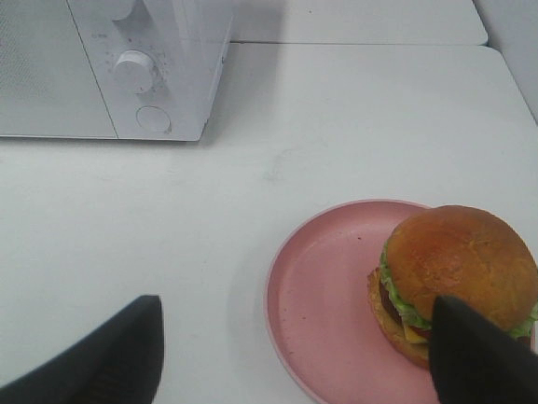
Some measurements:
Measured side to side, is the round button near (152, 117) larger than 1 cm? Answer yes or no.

Yes.

